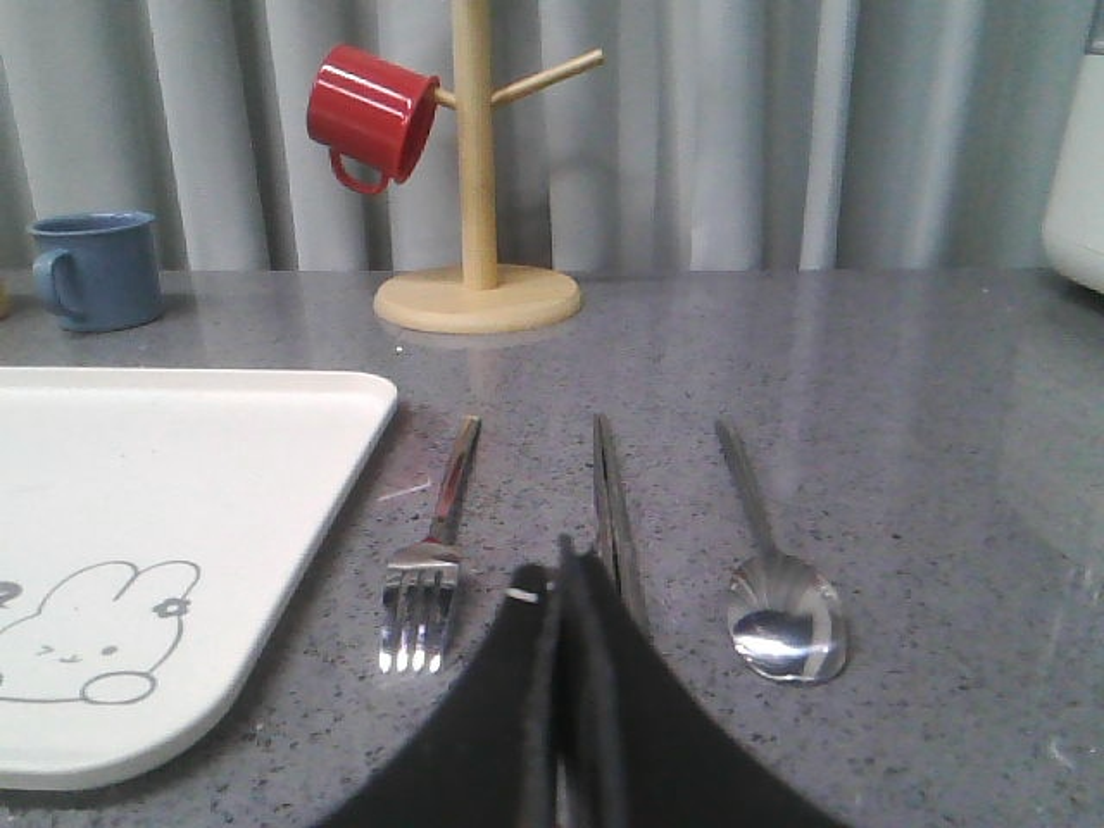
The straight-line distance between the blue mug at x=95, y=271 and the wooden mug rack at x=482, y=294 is 24.9cm.
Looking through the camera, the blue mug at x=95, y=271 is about 55.1cm away.
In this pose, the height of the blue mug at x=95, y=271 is 6.4cm.
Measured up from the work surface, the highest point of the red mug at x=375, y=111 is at 16.2cm.
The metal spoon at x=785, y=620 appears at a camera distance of 27.0cm.
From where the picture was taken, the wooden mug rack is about 59.8cm away.
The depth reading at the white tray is 32.9cm.
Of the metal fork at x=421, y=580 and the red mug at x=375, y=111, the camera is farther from the red mug.
